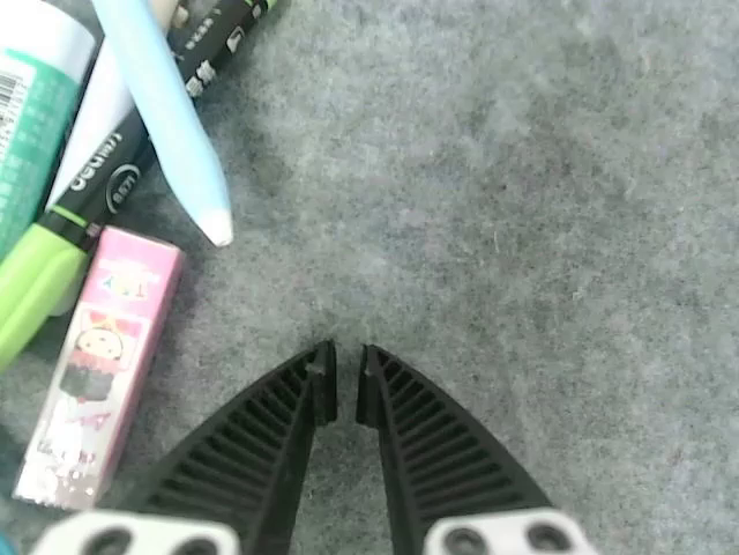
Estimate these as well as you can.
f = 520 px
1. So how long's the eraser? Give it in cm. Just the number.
6.2
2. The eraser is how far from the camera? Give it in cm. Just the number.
11.6
